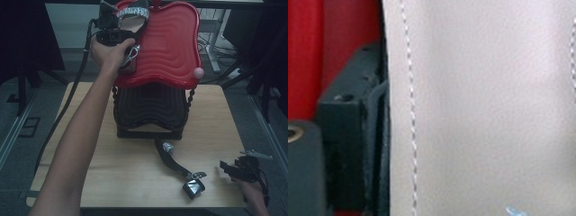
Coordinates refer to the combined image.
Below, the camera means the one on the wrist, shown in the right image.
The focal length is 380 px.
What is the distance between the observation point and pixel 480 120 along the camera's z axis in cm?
8.3

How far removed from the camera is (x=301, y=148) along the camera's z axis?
70 mm

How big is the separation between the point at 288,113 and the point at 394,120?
2.9 cm

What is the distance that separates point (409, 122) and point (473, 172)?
0.057 feet

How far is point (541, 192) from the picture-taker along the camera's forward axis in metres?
0.08

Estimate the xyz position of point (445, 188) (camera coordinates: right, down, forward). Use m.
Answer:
(0.003, 0.016, 0.080)

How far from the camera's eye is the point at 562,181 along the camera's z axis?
77mm

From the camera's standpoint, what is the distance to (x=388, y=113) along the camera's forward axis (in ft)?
0.28

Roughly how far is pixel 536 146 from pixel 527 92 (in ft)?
0.04

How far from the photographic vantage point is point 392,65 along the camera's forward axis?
0.09 meters

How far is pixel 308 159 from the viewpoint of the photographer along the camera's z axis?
2.66 inches

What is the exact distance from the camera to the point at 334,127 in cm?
7.7

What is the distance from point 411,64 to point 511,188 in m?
0.03

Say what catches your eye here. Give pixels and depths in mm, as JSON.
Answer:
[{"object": "sandal", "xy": [490, 74], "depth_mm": 84}]

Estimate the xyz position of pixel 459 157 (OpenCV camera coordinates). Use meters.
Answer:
(0.006, 0.010, 0.081)
